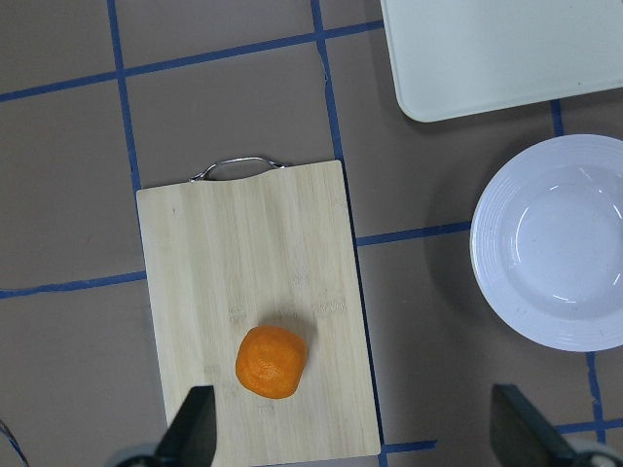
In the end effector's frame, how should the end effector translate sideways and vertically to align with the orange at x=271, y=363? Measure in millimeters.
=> 57 to the left; 101 down
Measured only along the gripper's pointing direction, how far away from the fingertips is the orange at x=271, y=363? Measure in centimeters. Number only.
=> 27.5
